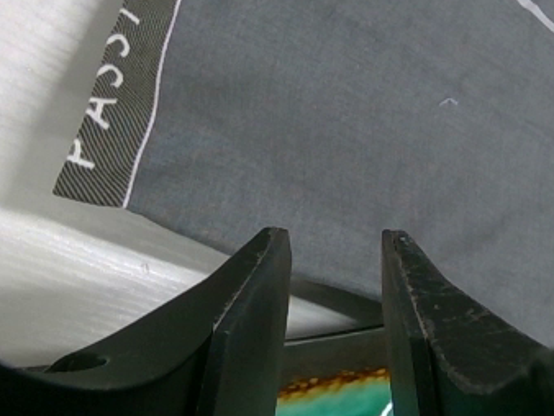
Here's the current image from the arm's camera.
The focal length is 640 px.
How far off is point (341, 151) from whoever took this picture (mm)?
Roughly 259 mm.
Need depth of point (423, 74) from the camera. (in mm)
Roughly 277 mm.
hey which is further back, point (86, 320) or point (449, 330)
Point (86, 320).
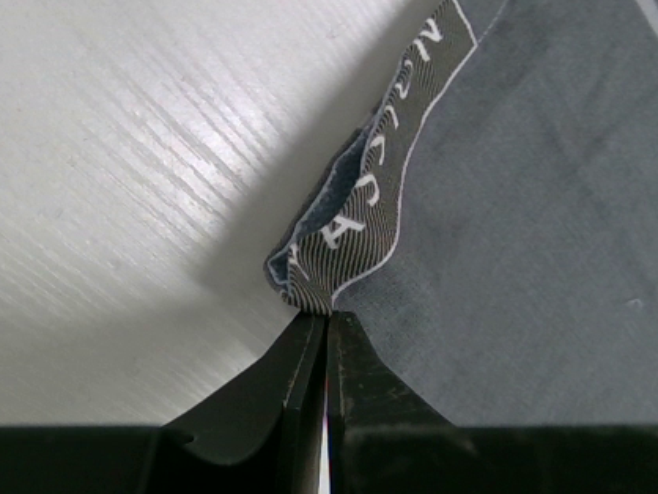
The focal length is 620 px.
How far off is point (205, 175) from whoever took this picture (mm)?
Roughly 144 mm.
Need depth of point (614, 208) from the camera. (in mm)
Roughly 221 mm.
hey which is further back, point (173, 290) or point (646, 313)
Point (646, 313).
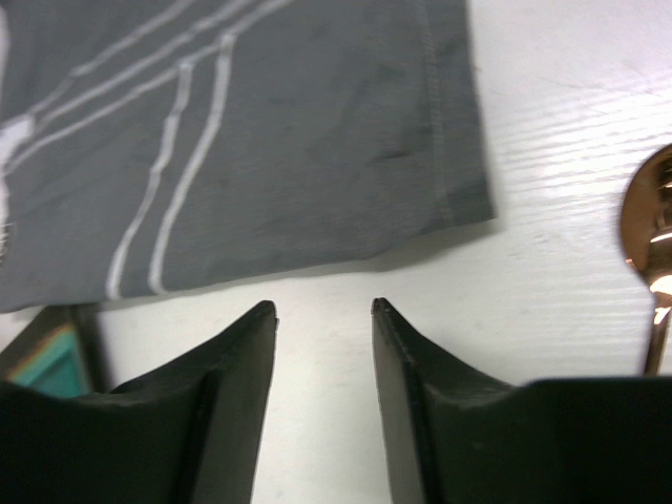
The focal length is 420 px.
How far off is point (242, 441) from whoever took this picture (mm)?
Roughly 99 mm.
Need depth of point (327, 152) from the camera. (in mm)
Roughly 225 mm.
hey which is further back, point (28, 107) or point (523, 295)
Point (28, 107).
